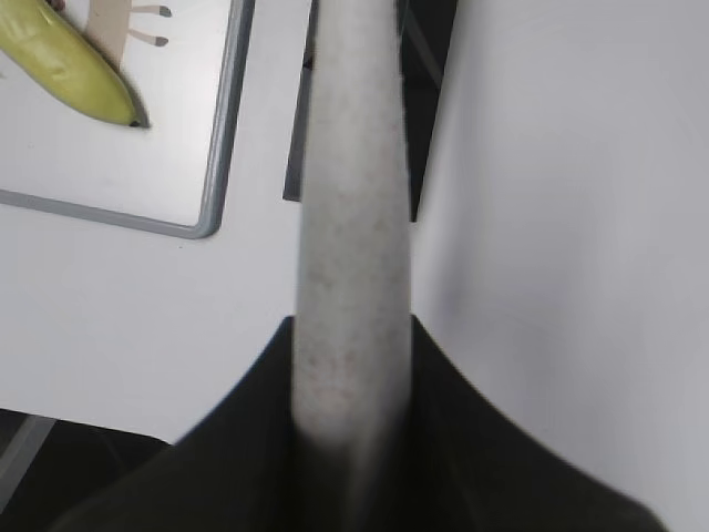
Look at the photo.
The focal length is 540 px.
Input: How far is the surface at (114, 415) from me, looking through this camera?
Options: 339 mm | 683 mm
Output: 339 mm
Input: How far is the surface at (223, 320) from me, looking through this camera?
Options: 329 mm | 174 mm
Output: 329 mm
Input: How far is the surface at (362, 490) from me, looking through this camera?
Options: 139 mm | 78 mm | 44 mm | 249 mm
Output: 78 mm
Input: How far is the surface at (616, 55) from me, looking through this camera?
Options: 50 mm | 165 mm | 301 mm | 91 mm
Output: 301 mm
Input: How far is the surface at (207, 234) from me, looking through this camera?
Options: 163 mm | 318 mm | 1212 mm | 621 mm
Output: 318 mm
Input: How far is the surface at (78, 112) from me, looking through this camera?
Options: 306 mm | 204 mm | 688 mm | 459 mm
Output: 306 mm
